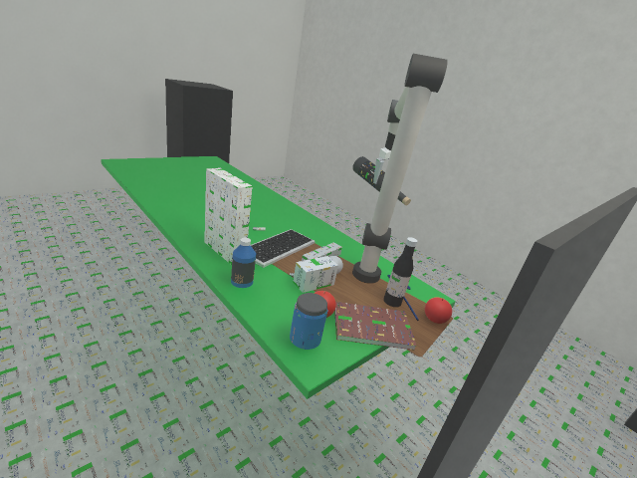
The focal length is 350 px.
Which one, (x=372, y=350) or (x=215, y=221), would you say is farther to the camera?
(x=215, y=221)

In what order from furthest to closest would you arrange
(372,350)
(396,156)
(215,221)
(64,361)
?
(64,361) > (215,221) > (396,156) > (372,350)

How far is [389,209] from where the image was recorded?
1.086m

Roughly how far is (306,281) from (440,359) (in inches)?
63.73

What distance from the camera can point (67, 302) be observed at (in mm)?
2189

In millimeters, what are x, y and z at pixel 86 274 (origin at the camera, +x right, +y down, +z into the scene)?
(-1657, 252, 2464)

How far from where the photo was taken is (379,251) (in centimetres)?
118.8

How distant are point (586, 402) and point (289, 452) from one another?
1.909m

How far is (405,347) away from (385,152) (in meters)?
0.711

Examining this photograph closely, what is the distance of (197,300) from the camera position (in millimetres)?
2416

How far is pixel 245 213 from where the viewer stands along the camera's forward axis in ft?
3.645

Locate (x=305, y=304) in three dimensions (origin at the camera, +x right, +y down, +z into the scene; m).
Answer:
(-0.033, 0.160, 0.848)

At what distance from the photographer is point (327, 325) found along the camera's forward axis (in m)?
0.983

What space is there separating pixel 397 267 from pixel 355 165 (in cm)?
58.4

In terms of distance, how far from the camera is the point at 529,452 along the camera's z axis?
1786 mm

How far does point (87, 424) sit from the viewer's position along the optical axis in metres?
1.540

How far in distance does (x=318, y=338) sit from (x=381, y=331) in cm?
20.5

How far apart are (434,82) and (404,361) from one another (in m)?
1.826

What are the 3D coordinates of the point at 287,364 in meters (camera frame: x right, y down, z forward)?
(-0.075, 0.302, 0.829)

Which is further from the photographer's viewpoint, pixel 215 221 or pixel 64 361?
pixel 64 361

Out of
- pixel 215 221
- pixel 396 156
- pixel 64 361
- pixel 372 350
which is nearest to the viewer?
pixel 372 350

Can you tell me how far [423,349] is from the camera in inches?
37.77
